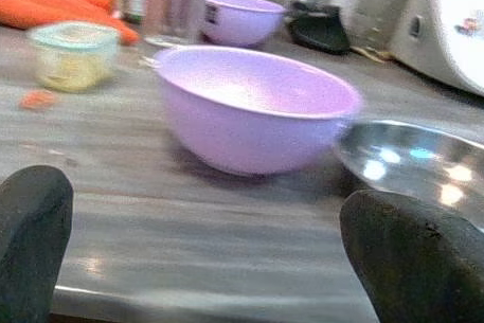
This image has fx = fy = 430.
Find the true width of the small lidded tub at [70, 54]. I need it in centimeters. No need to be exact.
8 cm
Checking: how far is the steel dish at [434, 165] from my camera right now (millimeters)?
329 mm
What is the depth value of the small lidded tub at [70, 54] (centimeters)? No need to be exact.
37 cm
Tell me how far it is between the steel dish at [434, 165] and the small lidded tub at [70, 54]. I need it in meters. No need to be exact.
0.31 m
